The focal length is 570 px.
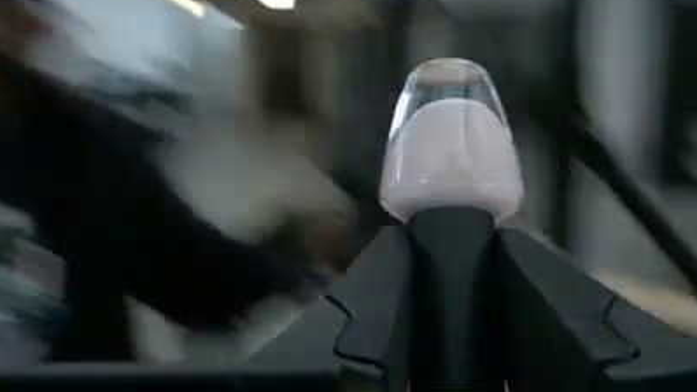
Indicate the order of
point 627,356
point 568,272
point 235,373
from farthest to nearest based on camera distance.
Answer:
1. point 568,272
2. point 627,356
3. point 235,373

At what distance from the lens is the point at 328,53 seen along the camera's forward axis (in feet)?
11.16

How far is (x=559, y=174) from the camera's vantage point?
582 mm

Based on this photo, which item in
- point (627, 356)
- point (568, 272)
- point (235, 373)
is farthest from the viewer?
point (568, 272)

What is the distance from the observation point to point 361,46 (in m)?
3.35

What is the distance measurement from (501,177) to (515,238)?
0.49 inches

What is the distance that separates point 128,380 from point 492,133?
0.278 ft

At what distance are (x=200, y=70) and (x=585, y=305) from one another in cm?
375.6

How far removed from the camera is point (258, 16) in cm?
348.0

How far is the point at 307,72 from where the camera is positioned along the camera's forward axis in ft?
11.25

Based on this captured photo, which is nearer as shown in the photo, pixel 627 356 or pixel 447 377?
pixel 627 356

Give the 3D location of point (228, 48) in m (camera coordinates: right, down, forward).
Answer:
(-0.762, -0.953, 3.626)

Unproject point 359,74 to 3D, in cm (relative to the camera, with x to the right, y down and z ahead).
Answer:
(7.3, -73.4, 335.9)

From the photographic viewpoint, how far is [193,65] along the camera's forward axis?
3.60 meters

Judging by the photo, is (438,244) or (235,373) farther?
(438,244)

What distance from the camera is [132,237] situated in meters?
0.61

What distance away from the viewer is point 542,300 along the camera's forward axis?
74 millimetres

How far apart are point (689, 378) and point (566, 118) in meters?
0.56

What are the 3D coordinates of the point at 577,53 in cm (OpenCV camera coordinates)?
(23.1, -14.4, 54.6)

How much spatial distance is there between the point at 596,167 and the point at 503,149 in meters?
0.50

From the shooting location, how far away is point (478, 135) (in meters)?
0.10

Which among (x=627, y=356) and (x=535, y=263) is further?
(x=535, y=263)

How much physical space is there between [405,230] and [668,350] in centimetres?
5.2
